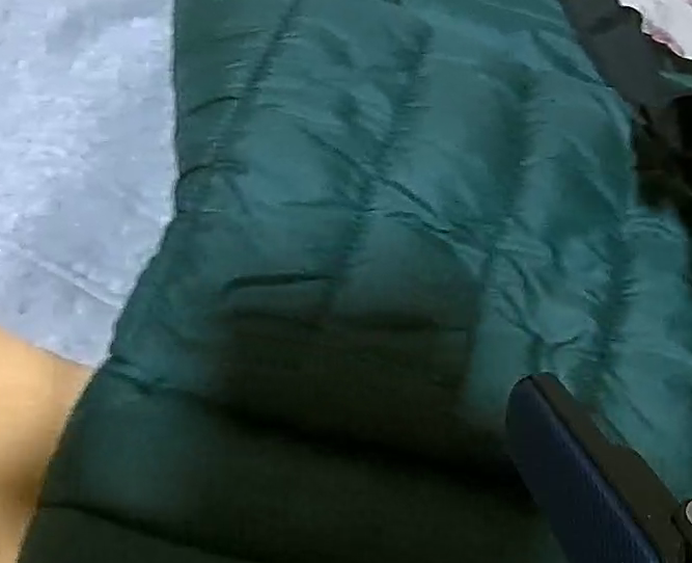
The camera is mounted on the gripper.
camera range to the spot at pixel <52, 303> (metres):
0.195
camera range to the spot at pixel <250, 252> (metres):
0.191
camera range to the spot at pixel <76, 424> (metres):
0.170
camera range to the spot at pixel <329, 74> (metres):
0.215
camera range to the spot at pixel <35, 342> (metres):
0.193
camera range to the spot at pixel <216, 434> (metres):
0.174
